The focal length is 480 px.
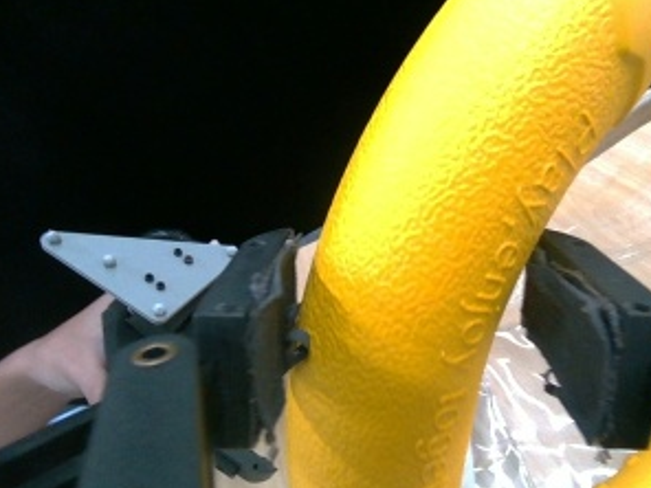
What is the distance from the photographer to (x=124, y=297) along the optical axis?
0.247 meters

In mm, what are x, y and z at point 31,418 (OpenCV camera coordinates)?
(-207, 124, 362)

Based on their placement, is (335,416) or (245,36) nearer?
(335,416)

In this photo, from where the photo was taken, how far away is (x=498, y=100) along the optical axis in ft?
0.245

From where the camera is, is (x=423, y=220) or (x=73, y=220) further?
(x=73, y=220)

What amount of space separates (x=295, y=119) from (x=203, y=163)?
238 millimetres

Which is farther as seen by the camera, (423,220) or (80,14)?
(80,14)

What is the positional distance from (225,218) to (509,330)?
97.7 cm

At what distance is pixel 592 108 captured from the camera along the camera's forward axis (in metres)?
0.075

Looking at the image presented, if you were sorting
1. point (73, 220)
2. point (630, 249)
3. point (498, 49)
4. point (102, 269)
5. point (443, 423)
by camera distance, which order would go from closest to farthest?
point (498, 49), point (443, 423), point (102, 269), point (630, 249), point (73, 220)

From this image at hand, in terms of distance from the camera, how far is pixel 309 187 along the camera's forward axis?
1245mm

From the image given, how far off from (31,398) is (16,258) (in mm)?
975

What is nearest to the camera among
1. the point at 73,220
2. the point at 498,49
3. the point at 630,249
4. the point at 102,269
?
the point at 498,49

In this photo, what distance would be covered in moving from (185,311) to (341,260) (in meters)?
0.181

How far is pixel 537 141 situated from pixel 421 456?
0.078 metres

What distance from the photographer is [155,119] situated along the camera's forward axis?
1056 millimetres

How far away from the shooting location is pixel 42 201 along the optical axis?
3.634ft

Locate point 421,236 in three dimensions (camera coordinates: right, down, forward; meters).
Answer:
(0.016, -0.001, 0.079)

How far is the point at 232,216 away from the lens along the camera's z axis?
4.045 feet

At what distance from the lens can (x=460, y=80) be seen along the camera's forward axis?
77 millimetres

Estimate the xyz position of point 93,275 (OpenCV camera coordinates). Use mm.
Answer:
(-113, 16, 246)

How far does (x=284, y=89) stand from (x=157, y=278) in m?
0.912

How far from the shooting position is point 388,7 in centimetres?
106.3
